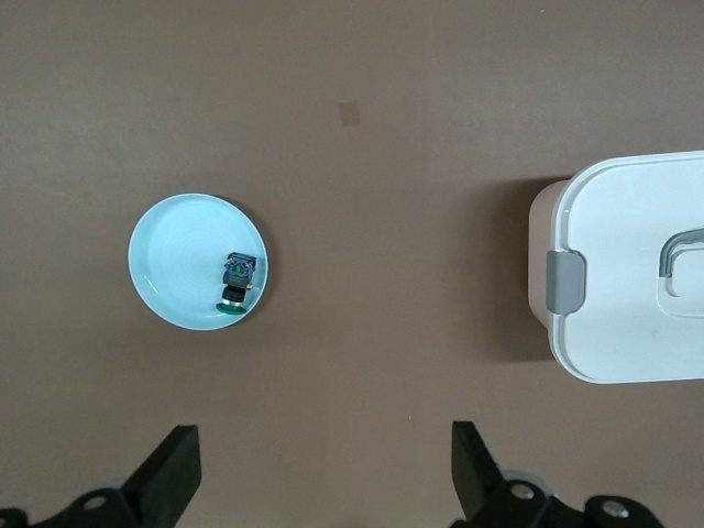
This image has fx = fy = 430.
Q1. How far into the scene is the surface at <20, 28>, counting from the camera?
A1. Around 20.6 inches.

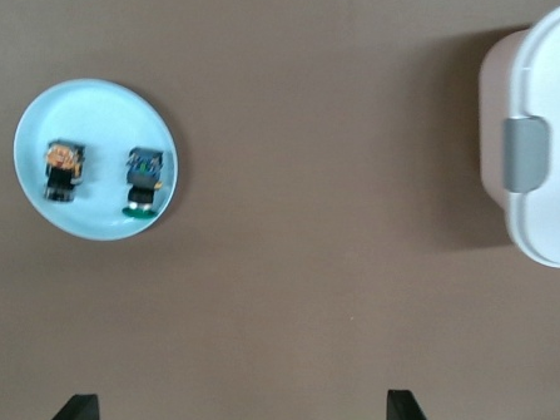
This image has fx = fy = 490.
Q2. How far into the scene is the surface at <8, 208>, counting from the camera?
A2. Around 23.1 inches.

